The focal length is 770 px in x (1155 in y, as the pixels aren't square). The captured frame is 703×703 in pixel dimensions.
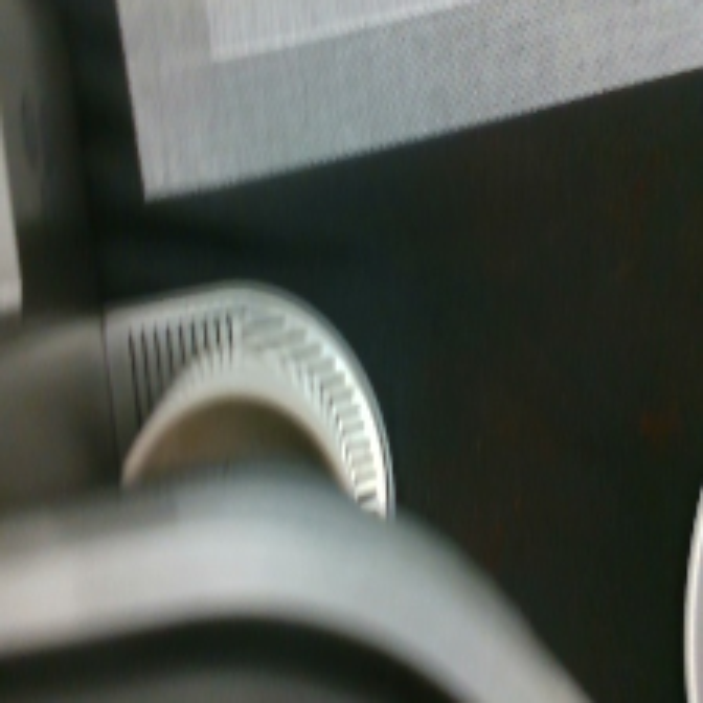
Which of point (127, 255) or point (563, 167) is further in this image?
point (563, 167)

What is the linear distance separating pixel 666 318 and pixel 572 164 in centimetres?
7.6

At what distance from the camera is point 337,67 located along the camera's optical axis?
1.276 feet

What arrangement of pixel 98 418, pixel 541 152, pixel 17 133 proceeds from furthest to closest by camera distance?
1. pixel 541 152
2. pixel 98 418
3. pixel 17 133

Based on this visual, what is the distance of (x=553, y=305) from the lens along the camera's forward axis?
0.409 metres

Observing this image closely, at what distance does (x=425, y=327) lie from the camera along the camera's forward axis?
40.0 centimetres

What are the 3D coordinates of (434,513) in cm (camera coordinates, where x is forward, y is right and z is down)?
(40.6, 3.8, 5.7)

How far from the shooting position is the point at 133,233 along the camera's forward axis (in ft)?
1.232

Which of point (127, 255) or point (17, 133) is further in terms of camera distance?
point (127, 255)

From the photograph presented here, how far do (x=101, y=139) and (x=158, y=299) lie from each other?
58mm

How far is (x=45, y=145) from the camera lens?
0.296 m

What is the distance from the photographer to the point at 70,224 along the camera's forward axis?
0.323 m

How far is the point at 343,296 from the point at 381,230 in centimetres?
3.0

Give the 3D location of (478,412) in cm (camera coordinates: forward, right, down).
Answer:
(40.6, 6.1, 2.1)

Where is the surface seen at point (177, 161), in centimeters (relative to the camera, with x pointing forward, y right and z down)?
(37.9, -9.1, -6.2)

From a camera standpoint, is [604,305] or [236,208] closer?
[236,208]

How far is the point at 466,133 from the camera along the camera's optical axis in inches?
15.68

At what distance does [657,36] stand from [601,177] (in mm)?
58

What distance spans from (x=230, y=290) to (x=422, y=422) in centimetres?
11.0

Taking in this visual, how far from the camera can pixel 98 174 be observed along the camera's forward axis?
1.220 ft

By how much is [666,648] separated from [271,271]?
25.5 centimetres

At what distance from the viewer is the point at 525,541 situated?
414mm

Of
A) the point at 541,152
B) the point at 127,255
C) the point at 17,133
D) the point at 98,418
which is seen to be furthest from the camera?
the point at 541,152
